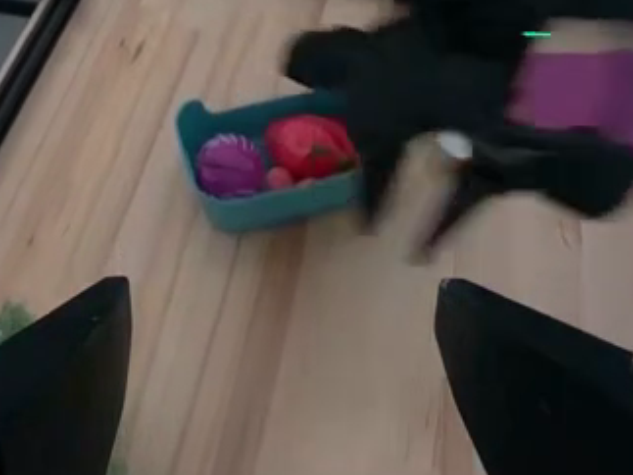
Q1. How deep is the larger red fruit relative to the fingertips, in the gripper's pointing direction?
A1. 0.370 meters

Q2. How much space is there between your fingertips and the purple striped ball?
A2. 0.367 meters

Q3. What depth would a depth sensor at the camera report for the teal tupperware?
A3. 0.447 meters

Q4. Estimate how far the larger red fruit sits to the left or right of the gripper tips.
A4. right by 0.053 meters

